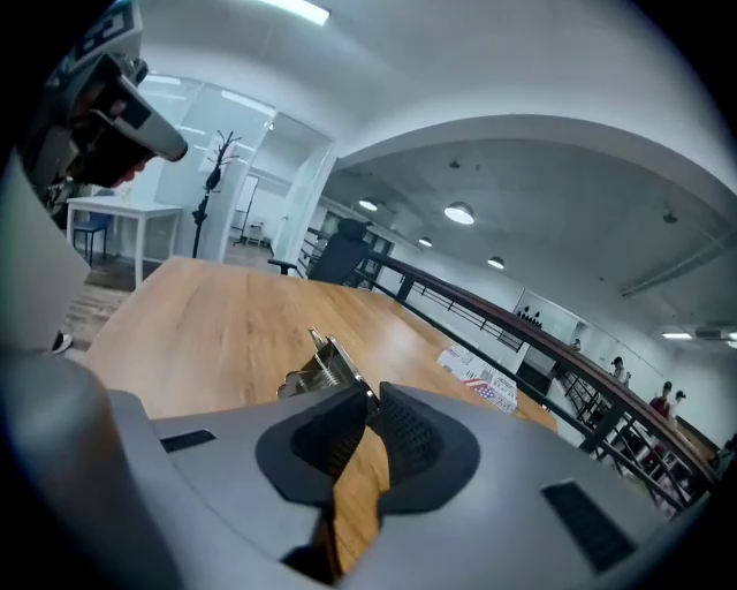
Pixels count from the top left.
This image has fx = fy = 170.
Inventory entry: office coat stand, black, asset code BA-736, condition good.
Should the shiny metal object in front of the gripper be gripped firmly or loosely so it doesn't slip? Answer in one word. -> Firmly
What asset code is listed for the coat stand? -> BA-736
How far does the camera sit from the wooden table located at (219, 330) in centimeters? Just the number. -> 25.8
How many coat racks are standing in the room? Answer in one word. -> One
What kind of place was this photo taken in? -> It is an indoor office space with glass partitions and a railing.
